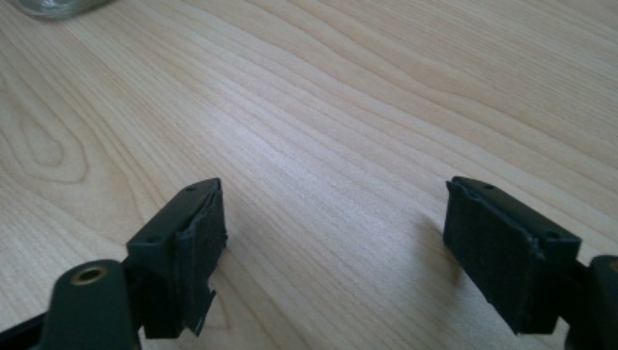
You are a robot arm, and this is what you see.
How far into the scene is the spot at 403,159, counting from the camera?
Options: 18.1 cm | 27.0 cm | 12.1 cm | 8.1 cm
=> 12.1 cm
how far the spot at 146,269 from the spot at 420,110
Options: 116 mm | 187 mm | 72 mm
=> 116 mm
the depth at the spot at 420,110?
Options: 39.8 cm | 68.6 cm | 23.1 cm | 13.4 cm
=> 13.4 cm
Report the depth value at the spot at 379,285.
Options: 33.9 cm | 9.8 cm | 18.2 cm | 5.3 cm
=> 9.8 cm
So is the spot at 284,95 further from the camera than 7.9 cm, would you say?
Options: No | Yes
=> Yes
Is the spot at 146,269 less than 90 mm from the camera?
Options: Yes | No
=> Yes
